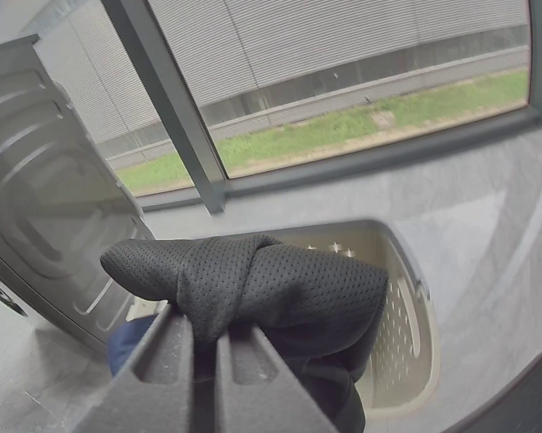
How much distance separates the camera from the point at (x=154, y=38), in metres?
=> Roughly 0.599 m from the viewpoint.
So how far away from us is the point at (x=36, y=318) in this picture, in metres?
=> Roughly 0.441 m from the viewpoint.
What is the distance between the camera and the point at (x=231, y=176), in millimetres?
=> 1082 mm.
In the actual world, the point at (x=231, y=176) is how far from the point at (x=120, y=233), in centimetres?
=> I'd say 58.7 cm.
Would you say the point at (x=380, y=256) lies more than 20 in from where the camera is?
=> Nope.
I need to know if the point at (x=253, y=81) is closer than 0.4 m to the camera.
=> Nope.
